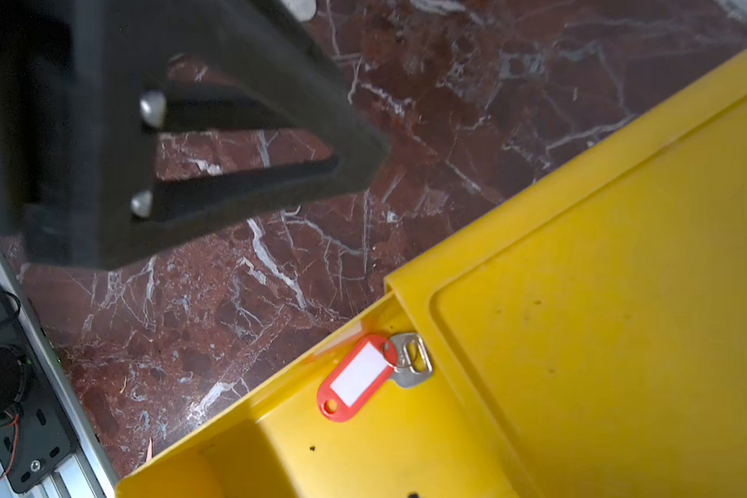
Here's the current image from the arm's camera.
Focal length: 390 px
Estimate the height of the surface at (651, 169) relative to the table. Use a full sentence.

Measured up from the table, the surface at (651, 169) is at 222 millimeters.

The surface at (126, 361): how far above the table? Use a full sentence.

Measured up from the table, the surface at (126, 361) is at 0 millimeters.

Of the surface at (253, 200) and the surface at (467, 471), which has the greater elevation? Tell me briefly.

The one that's higher is the surface at (253, 200).

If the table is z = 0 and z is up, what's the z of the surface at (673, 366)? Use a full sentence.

Measured up from the table, the surface at (673, 366) is at 220 millimeters.

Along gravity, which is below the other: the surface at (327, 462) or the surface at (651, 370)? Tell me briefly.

The one that's lower is the surface at (327, 462).

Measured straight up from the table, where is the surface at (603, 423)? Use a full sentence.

Relative to the table, the height of the surface at (603, 423) is 220 millimeters.

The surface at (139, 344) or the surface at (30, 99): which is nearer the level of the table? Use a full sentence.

Of the surface at (139, 344) and the surface at (30, 99), the surface at (139, 344) is lower.

